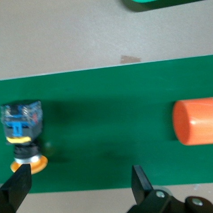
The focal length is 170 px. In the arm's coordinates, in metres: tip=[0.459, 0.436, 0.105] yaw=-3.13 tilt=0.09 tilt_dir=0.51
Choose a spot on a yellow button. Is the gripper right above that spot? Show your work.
Yellow button: at (18, 140)
Going straight down, the gripper lands at: (87, 151)
Offset right in the image ≈ -0.065 m
Offset up in the image ≈ 0.026 m
Image right, in the arm's axes = (cos(yaw), sin(yaw)) = (cos(-3.13), sin(-3.13)) = (-1.000, -0.012)
Image up, in the arm's axes = (-sin(yaw), cos(yaw)) = (0.012, -1.000)
Move = offset right × image right + offset up × image up = -0.065 × (-1.000, -0.012) + 0.026 × (0.012, -1.000) = (0.065, -0.025) m
Target = tip + move = (0.459, 0.436) + (0.065, -0.025) = (0.524, 0.411) m
Length of the move = √(0.065² + (-0.025)²) = 0.070 m
Lined up (within 0.02 m)? 0.070 ≥ 0.02, so no
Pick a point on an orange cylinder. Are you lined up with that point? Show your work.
Orange cylinder: at (204, 122)
Going straight down, the gripper lands at: (87, 151)
Offset right in the image ≈ 0.115 m
Offset up in the image ≈ 0.043 m
Image right, in the arm's axes = (cos(yaw), sin(yaw)) = (cos(-3.13), sin(-3.13)) = (-1.000, -0.012)
Image up, in the arm's axes = (-sin(yaw), cos(yaw)) = (0.012, -1.000)
Move = offset right × image right + offset up × image up = 0.115 × (-1.000, -0.012) + 0.043 × (0.012, -1.000) = (-0.114, -0.044) m
Target = tip + move = (0.459, 0.436) + (-0.114, -0.044) = (0.345, 0.392) m
Length of the move = √((-0.114)² + (-0.044)²) = 0.122 m
Lined up (within 0.02 m)? 0.122 ≥ 0.02, so no
